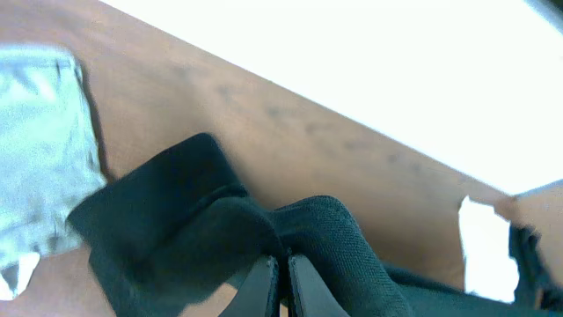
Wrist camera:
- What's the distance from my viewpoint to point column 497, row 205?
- 0.875 m
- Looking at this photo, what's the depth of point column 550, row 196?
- 0.834 m
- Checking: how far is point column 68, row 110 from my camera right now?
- 0.373 m
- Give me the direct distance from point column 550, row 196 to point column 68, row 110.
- 1.178 m
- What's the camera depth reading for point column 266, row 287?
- 0.065 m
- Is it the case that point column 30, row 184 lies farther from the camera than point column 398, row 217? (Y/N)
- N
